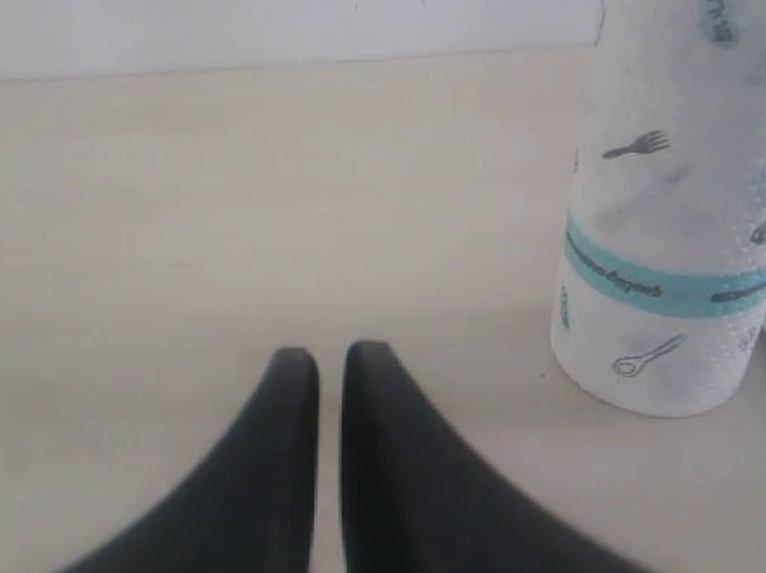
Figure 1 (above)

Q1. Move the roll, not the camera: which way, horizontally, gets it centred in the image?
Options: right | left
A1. left

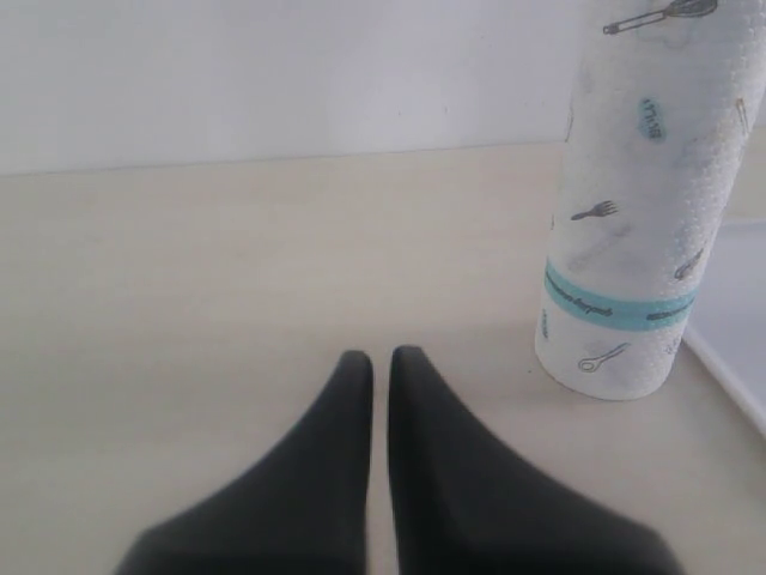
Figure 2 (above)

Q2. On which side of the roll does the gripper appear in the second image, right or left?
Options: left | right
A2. left

